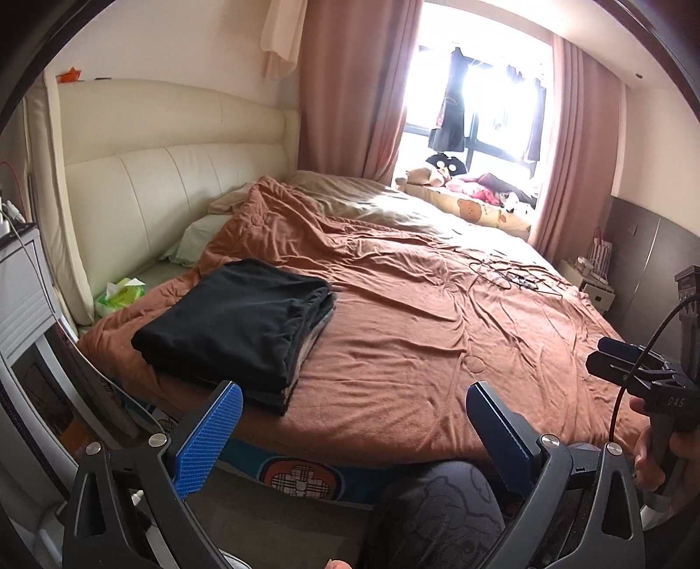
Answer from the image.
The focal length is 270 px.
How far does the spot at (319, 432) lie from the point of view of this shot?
35.9 cm
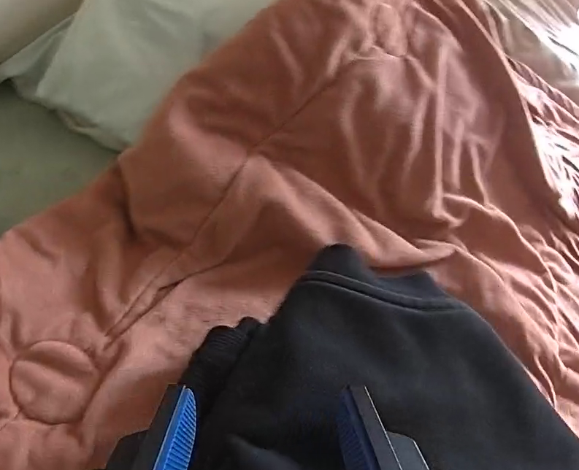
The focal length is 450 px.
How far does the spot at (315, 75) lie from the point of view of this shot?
30.6 cm
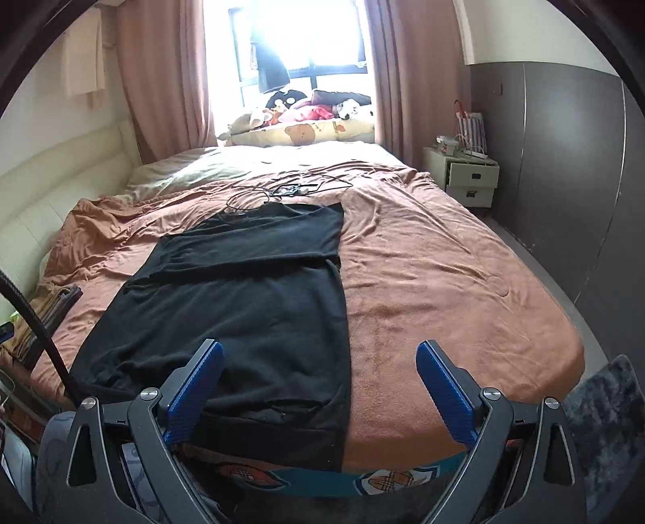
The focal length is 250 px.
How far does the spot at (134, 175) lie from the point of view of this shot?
143.2 cm
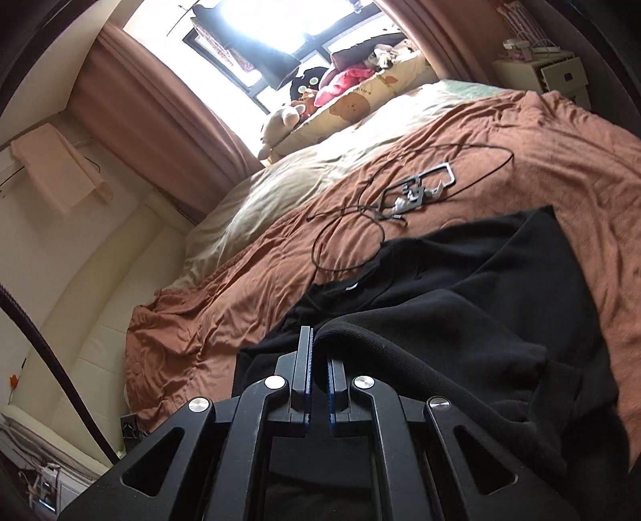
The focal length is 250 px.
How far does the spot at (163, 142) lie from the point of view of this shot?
128.0 cm
